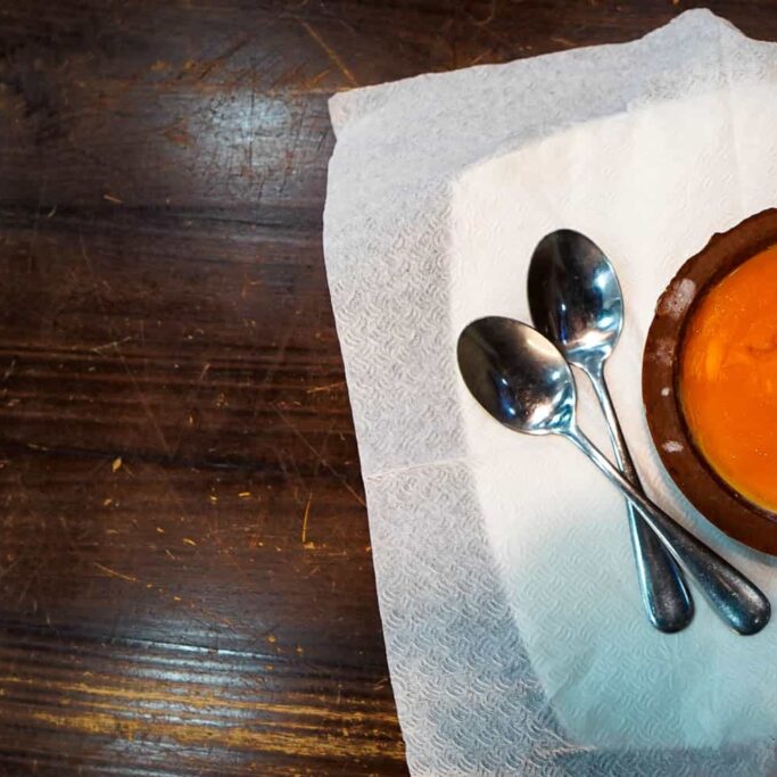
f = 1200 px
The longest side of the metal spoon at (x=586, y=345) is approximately 5.5 inches.
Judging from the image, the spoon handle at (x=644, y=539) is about 3.6 inches long.
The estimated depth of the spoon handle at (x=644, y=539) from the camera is 15.7 inches.
